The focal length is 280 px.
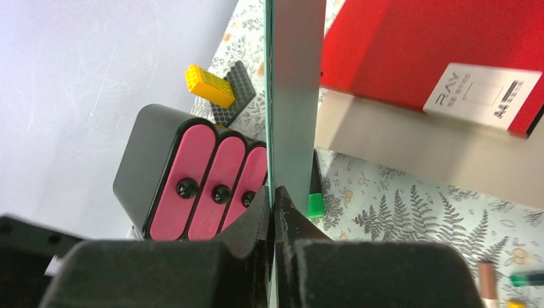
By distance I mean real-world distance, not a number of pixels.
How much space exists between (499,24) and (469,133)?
11.7 cm

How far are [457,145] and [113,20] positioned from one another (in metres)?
0.739

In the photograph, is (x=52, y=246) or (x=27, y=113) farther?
(x=27, y=113)

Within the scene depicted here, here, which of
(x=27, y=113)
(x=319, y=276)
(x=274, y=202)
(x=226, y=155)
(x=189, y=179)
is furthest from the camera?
(x=27, y=113)

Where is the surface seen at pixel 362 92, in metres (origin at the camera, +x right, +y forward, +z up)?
(0.118, 0.372, 0.088)

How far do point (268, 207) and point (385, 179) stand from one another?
0.915 ft

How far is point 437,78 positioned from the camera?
307mm

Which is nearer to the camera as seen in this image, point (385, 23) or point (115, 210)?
point (385, 23)

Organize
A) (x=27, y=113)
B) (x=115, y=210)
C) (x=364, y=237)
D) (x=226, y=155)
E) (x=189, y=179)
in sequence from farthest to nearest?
1. (x=115, y=210)
2. (x=27, y=113)
3. (x=226, y=155)
4. (x=189, y=179)
5. (x=364, y=237)

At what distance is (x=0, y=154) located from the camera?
614 mm

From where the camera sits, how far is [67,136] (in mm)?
676

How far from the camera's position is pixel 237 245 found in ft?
0.238

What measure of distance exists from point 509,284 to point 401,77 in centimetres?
23.8

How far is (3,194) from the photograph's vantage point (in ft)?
2.111

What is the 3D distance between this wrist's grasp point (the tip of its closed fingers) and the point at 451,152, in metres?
0.241

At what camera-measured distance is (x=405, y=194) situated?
1.080 ft

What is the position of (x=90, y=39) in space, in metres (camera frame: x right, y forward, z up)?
(-0.425, 0.632, 0.271)

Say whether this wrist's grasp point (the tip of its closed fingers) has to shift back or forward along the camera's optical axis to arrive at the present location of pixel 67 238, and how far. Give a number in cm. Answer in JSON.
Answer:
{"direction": "forward", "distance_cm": 8.2}

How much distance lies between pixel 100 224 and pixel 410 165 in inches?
33.28

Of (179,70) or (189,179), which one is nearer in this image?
(189,179)

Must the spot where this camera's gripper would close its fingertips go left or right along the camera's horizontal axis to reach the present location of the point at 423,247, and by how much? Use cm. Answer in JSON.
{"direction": "right", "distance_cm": 1.9}

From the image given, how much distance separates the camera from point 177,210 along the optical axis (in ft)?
1.299

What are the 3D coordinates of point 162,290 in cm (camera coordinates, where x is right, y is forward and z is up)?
(-1.2, 3.0, -1.5)

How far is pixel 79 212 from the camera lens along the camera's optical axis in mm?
759

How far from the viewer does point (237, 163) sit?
44.4 centimetres

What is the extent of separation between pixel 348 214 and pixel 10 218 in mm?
345

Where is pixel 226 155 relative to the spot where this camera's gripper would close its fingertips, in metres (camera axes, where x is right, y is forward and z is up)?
(-0.074, 0.278, 0.021)
